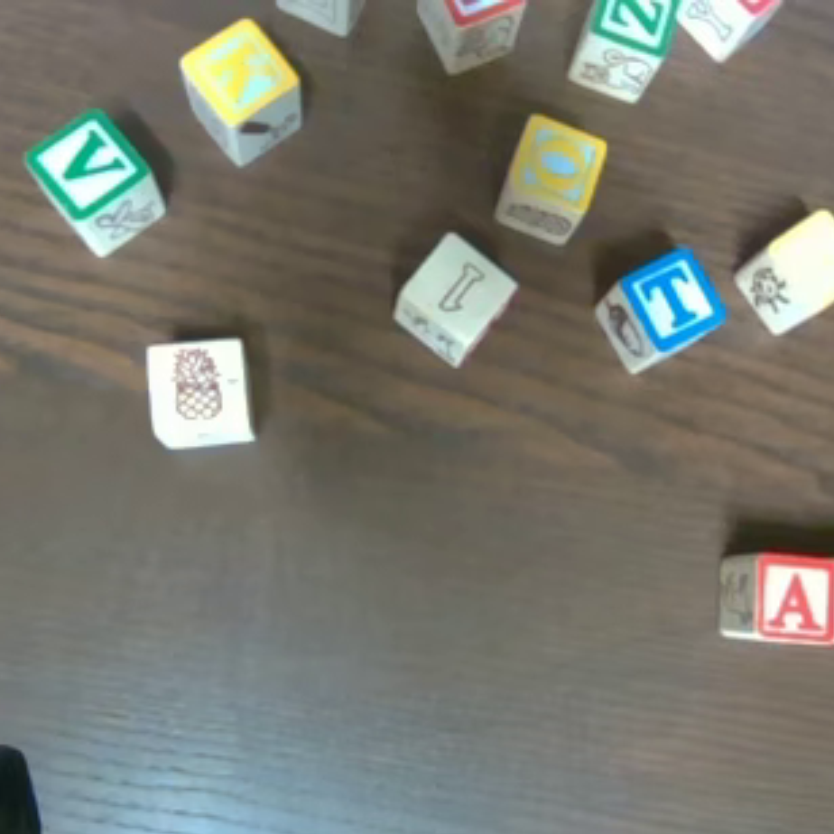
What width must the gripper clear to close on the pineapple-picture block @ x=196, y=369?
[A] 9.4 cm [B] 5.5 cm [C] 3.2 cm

C

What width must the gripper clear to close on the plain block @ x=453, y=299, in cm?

2.9 cm

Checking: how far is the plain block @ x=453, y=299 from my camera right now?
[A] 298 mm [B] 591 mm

A

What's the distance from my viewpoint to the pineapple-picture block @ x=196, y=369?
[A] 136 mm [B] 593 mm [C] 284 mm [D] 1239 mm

C

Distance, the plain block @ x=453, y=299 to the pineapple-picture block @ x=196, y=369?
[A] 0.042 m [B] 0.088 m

B

